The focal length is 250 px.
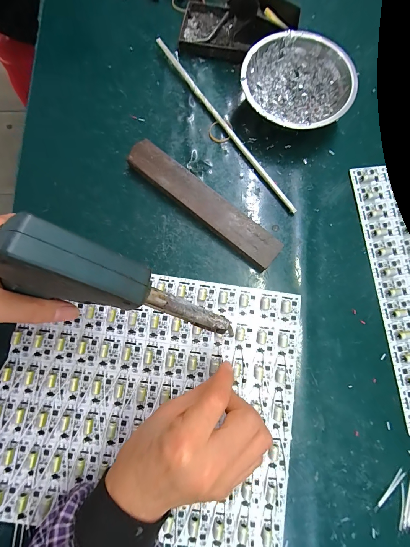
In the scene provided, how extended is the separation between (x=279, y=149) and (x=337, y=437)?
319mm

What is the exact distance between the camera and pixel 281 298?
0.27m

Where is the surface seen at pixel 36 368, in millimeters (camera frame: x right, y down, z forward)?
(-171, 96, 256)

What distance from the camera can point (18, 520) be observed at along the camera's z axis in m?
0.23

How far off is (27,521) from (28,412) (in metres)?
0.09

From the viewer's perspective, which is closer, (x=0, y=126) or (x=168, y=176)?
(x=168, y=176)

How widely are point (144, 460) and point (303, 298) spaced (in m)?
0.20

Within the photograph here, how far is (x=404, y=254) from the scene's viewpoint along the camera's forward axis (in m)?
0.28

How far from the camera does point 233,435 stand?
177 mm

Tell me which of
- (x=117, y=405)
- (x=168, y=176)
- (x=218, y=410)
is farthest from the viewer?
(x=168, y=176)

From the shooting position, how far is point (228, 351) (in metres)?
0.26

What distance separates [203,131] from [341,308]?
0.849 ft

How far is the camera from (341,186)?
298 mm

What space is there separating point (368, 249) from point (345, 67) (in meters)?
0.21

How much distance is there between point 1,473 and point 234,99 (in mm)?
470

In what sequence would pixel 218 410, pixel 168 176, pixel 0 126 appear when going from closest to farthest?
pixel 218 410, pixel 168 176, pixel 0 126

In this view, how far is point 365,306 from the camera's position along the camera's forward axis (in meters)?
0.27

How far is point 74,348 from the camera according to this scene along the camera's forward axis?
0.26 meters

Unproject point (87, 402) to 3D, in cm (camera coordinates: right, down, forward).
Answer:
(-11.6, 12.7, 24.9)

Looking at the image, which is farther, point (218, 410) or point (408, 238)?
point (408, 238)

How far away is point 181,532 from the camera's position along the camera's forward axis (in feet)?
0.76

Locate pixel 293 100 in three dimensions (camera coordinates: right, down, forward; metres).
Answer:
(0.106, -0.209, 0.305)
